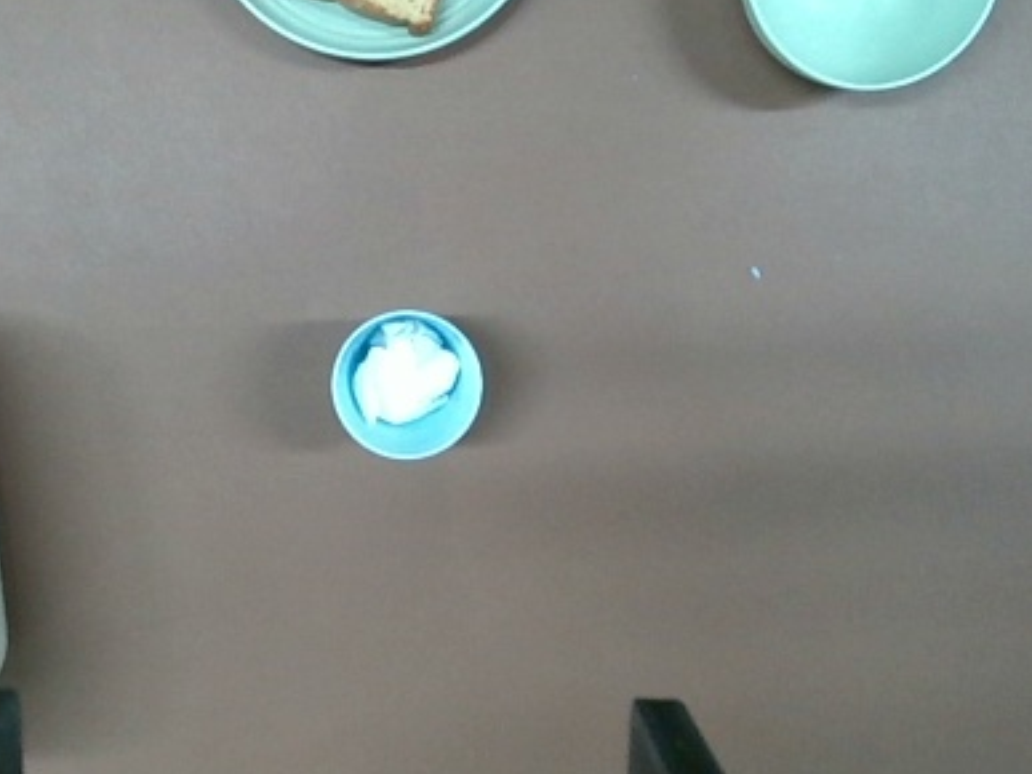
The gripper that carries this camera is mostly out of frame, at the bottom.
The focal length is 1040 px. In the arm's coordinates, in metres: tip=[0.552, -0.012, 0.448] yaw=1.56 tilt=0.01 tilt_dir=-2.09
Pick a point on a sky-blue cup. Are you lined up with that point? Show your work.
Sky-blue cup: at (422, 439)
Where the gripper would land: (381, 413)
Offset right in the picture ≈ 0.023 m
Offset up in the picture ≈ -0.012 m
Picture right, in the arm's axes = (cos(yaw), sin(yaw)) = (cos(1.56), sin(1.56)) = (0.011, 1.000)
Picture up, in the arm's axes = (-sin(yaw), cos(yaw)) = (-1.000, 0.011)
Move = offset right × picture right + offset up × picture up = 0.023 × (0.011, 1.000) + (-0.012) × (-1.000, 0.011) = (0.012, 0.023) m
New position = tip + move = (0.552, -0.012) + (0.012, 0.023) = (0.564, 0.011) m
Distance to move = √(0.012² + 0.023²) = 0.026 m
Lined up (within 0.02 m)? 0.026 ≥ 0.02, so no
